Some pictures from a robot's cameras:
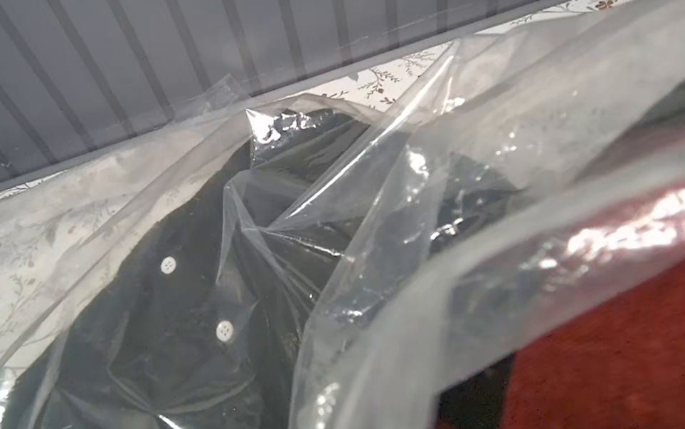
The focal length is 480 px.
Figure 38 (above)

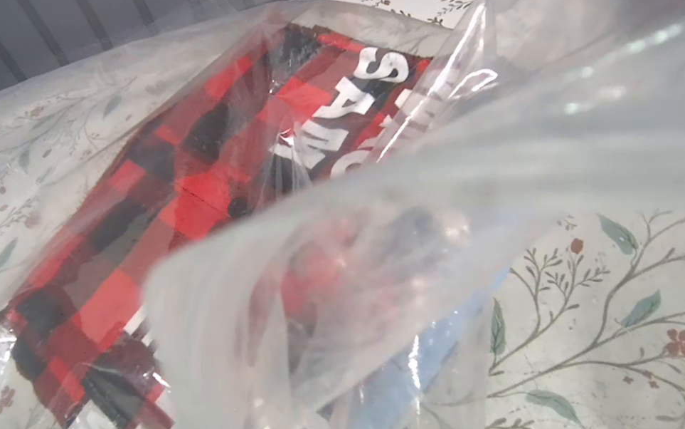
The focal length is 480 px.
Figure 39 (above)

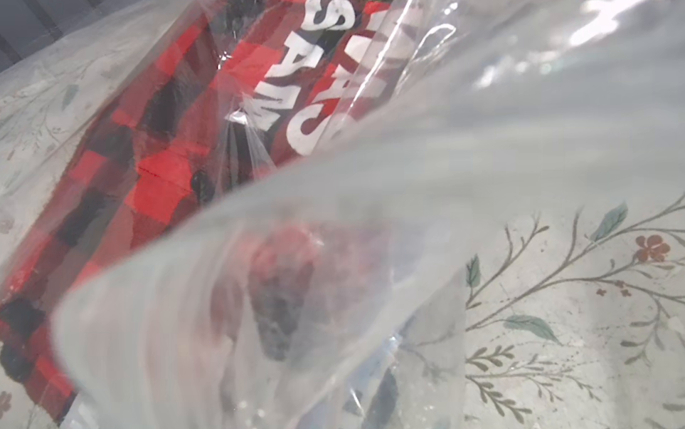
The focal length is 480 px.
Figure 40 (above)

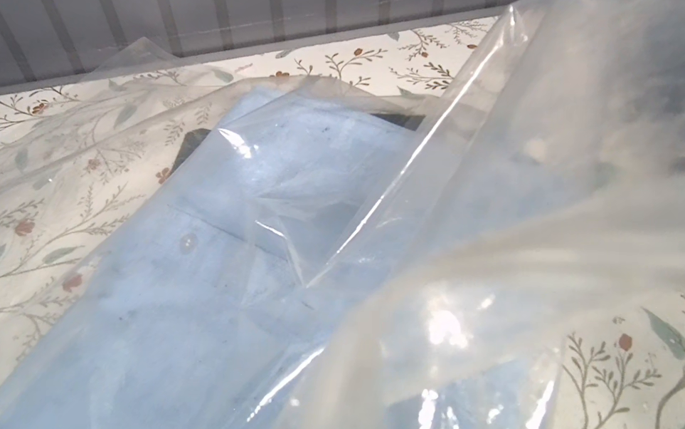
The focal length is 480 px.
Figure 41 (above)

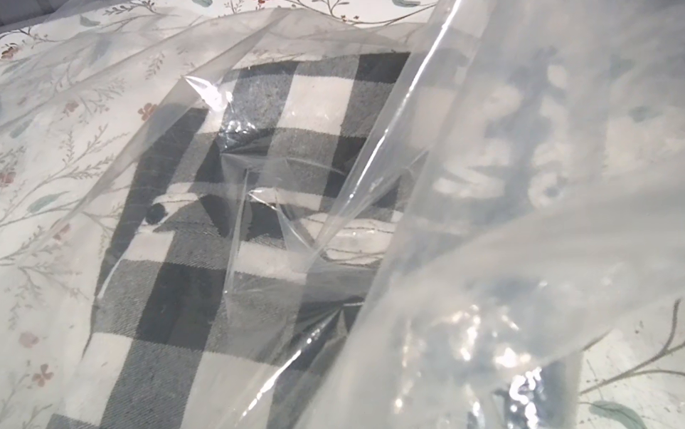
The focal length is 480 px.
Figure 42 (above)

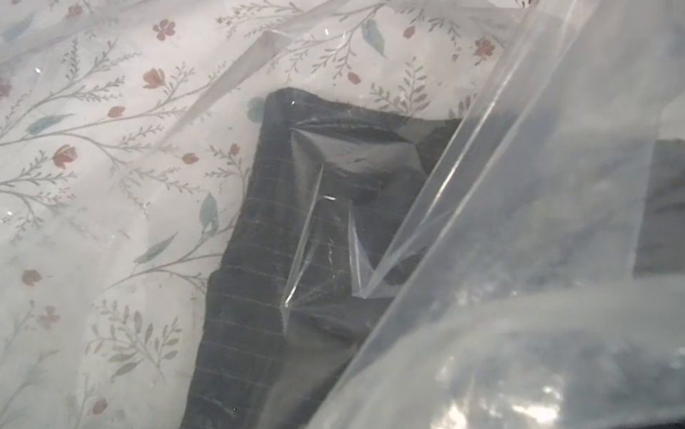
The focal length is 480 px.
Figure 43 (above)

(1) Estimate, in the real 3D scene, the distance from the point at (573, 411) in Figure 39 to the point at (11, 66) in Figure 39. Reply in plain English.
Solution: The 3D distance between the point at (573, 411) in Figure 39 and the point at (11, 66) in Figure 39 comes to 23.0 inches.
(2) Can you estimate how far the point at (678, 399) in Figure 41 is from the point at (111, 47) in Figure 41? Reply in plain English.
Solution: From the point at (111, 47) in Figure 41 to the point at (678, 399) in Figure 41 it is 20.5 inches.
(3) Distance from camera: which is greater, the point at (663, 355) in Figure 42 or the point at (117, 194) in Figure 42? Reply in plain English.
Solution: Measured from the camera, the farther of the point at (663, 355) in Figure 42 and the point at (117, 194) in Figure 42 is the point at (117, 194) in Figure 42.
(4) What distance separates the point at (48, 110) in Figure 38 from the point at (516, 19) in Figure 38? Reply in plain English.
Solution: The vector from the point at (48, 110) in Figure 38 to the point at (516, 19) in Figure 38 has a length of 20.8 inches.
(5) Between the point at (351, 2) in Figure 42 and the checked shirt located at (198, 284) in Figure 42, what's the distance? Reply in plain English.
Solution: The estimated distance from the checked shirt located at (198, 284) in Figure 42 to the point at (351, 2) in Figure 42 is 10.3 inches.
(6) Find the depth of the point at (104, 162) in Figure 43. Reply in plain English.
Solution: The camera sees the point at (104, 162) in Figure 43 at a depth of 10.9 inches.
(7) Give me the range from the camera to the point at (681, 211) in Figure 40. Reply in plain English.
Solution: From the lens, the point at (681, 211) in Figure 40 is about 11.3 inches away.
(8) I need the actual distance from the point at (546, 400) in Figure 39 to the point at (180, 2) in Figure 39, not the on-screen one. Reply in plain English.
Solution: Going straight from the point at (546, 400) in Figure 39 to the point at (180, 2) in Figure 39 covers 18.2 inches.
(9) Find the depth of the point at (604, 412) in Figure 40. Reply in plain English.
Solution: The distance from the camera to the point at (604, 412) in Figure 40 is 9.7 inches.
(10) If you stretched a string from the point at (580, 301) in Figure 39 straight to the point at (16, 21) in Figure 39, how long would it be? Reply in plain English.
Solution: The actual distance between the point at (580, 301) in Figure 39 and the point at (16, 21) in Figure 39 is close to 21.5 inches.
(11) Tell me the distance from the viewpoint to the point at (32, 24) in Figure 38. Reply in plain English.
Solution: The distance between the camera and the point at (32, 24) in Figure 38 comes out to 17.6 inches.
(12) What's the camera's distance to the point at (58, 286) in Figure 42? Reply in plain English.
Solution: The point at (58, 286) in Figure 42 is at a depth of 10.9 inches.
